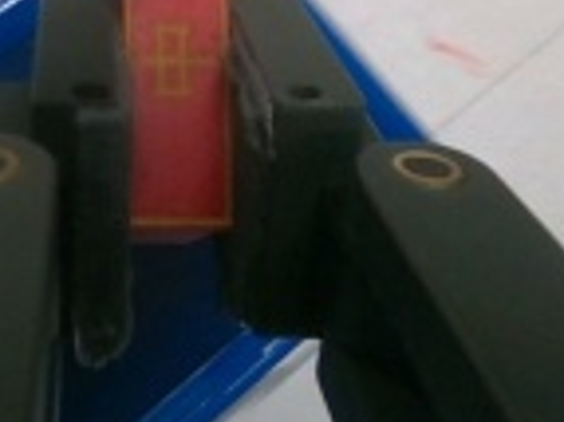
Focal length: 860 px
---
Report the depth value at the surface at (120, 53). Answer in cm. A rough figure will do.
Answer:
approximately 9 centimetres
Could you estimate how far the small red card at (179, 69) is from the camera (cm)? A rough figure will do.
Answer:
approximately 10 centimetres
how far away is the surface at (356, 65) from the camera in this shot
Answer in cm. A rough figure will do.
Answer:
approximately 17 centimetres
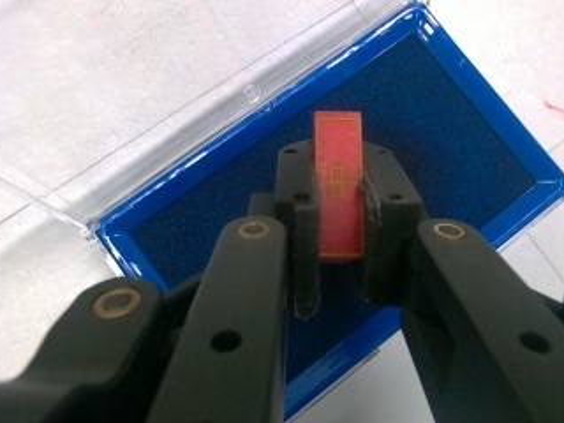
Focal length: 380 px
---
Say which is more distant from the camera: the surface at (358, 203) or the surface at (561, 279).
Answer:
the surface at (561, 279)
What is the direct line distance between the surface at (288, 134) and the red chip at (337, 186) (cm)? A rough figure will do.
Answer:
approximately 3 centimetres
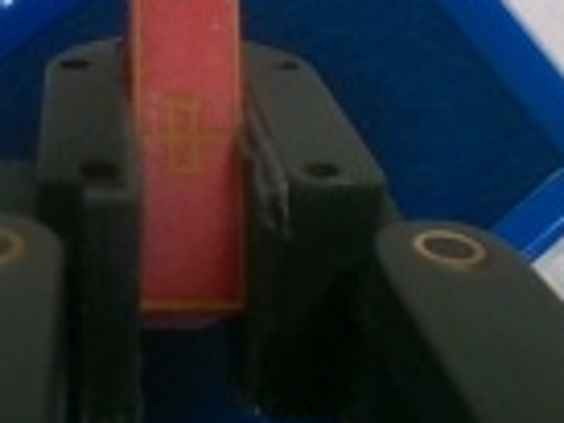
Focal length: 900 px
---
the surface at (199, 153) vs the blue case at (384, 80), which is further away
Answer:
the blue case at (384, 80)
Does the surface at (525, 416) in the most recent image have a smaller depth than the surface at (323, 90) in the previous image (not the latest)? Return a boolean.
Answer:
true
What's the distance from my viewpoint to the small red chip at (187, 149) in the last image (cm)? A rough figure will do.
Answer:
approximately 10 centimetres
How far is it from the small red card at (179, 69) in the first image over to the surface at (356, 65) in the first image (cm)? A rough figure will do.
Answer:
approximately 8 centimetres
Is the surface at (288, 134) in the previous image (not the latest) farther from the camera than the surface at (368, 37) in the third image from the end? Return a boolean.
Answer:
false
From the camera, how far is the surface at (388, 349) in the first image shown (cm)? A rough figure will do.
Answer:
approximately 8 centimetres
